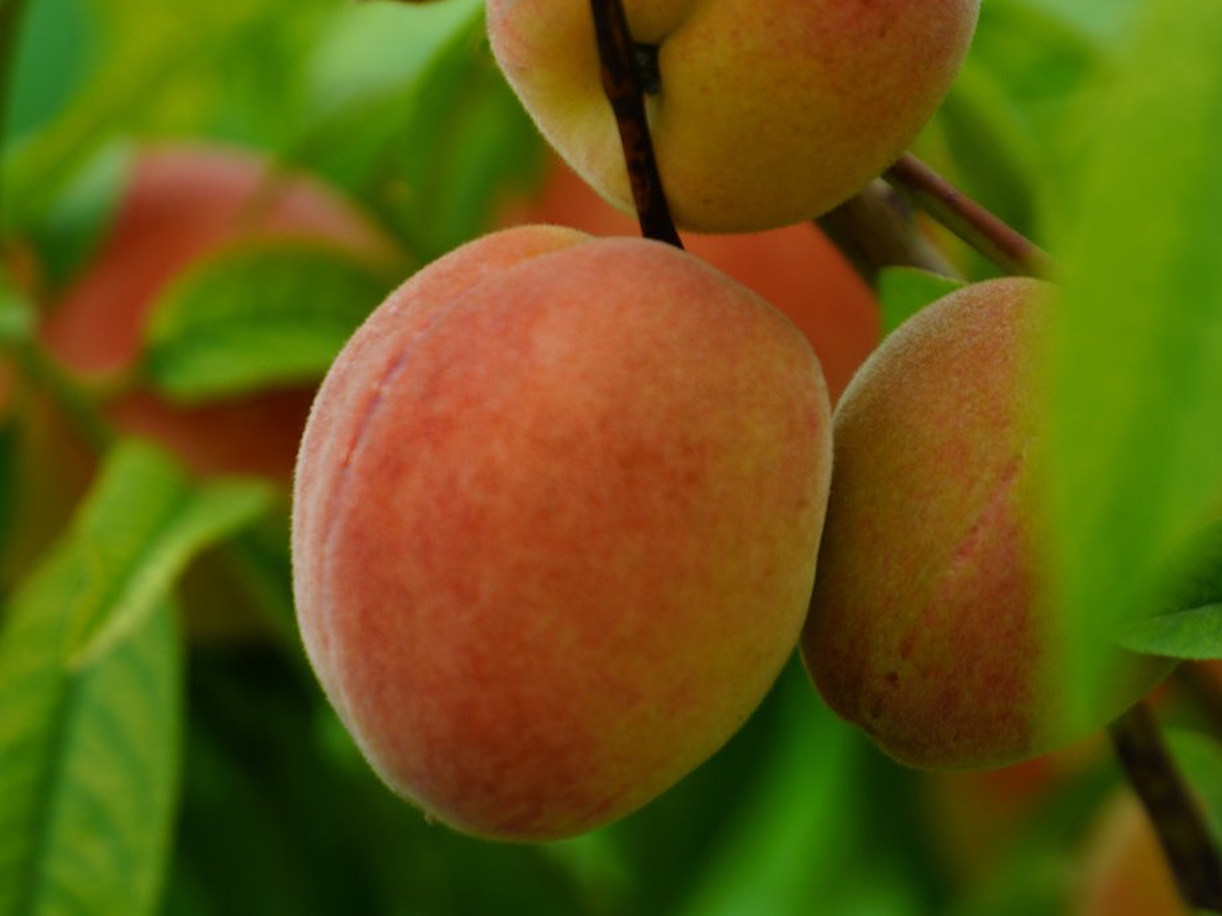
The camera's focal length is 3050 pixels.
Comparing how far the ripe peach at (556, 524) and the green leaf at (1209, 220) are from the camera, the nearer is the green leaf.
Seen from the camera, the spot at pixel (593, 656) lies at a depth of 36.2 cm.
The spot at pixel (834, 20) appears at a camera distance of 38.1 cm.
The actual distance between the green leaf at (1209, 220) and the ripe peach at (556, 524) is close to 10.3 cm.
